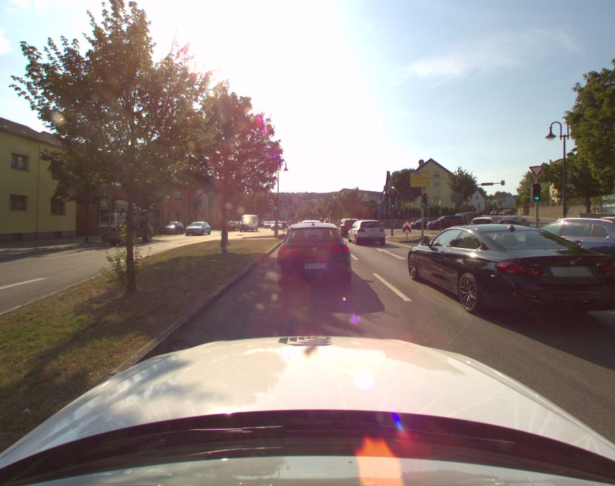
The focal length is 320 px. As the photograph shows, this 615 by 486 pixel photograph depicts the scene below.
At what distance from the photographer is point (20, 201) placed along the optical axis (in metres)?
22.6

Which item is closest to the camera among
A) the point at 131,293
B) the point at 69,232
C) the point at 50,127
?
the point at 50,127

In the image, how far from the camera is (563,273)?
436 cm

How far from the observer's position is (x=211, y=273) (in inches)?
324

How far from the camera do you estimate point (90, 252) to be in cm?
1569

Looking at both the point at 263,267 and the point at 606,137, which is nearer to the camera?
the point at 263,267

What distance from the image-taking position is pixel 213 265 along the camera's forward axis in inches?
398

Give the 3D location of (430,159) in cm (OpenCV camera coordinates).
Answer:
(2560, -1732, 6684)

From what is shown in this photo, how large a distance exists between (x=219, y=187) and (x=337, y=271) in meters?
9.71

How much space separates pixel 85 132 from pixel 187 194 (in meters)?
49.1

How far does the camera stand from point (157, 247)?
1863 cm

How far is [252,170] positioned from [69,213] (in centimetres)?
1958

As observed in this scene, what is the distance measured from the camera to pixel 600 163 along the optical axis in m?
12.8

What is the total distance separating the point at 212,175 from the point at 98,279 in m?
9.22

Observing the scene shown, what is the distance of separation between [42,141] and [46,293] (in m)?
22.4

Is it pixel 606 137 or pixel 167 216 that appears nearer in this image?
pixel 606 137

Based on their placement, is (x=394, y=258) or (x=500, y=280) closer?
(x=500, y=280)

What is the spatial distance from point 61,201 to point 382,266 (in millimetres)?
23086

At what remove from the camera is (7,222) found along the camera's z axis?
20413mm

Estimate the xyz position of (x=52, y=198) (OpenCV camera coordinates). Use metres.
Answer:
(-19.53, -3.38, 23.98)

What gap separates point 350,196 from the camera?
59502 millimetres

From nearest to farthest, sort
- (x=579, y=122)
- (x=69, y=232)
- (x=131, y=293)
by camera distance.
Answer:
(x=131, y=293) < (x=579, y=122) < (x=69, y=232)

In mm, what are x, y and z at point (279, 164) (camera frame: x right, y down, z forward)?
(-1371, -3763, 15351)
